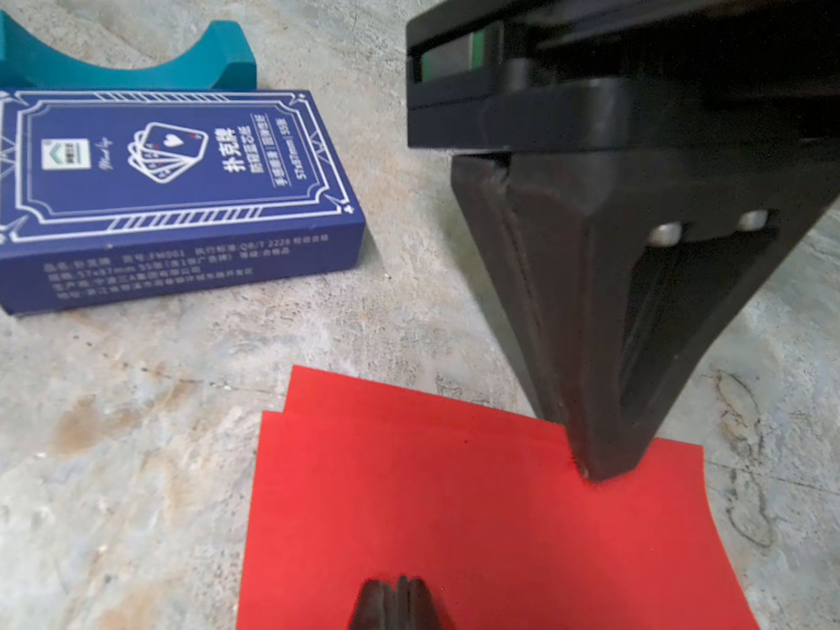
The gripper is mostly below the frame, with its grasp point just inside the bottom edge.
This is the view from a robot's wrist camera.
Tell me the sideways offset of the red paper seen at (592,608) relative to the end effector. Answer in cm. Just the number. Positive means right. +4.7
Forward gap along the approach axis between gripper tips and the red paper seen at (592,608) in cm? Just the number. 1.0
